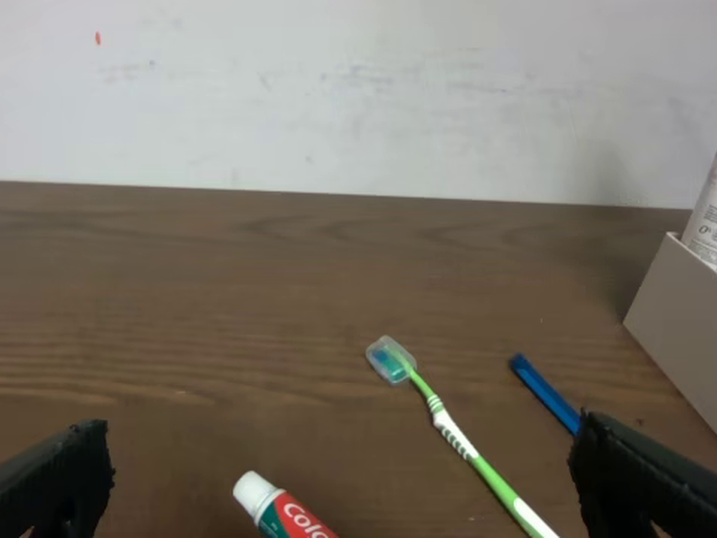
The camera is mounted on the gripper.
1. Is the toothbrush at [393, 363] inside the sphere of radius 20 cm centered on the gripper fingertips? Return a boolean.
False
2. For the red-and-teal toothpaste tube at [274, 513] to end up at the toothbrush at [393, 363], does it shift right or left?
Right
3. Depth from the camera, the toothbrush at [393, 363] as reference: is the red-and-teal toothpaste tube at [274, 513] closer or farther?
Closer
